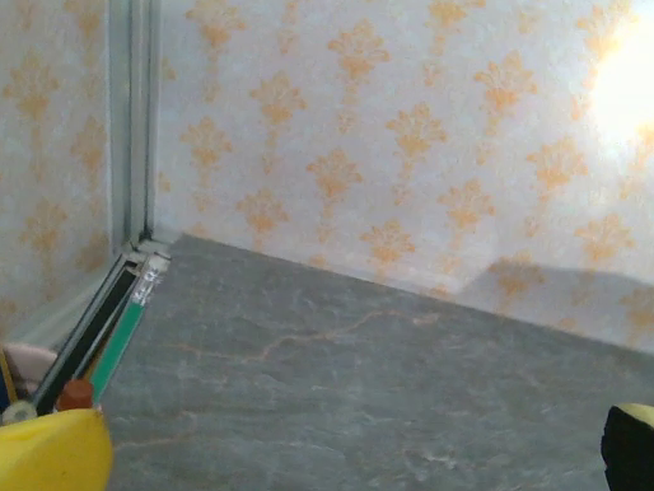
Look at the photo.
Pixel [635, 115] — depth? 44.5 centimeters
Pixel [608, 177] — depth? 47.2 centimeters
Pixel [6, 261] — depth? 41.8 centimeters
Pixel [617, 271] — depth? 50.6 centimeters
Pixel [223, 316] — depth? 43.9 centimeters
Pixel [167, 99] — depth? 53.2 centimeters
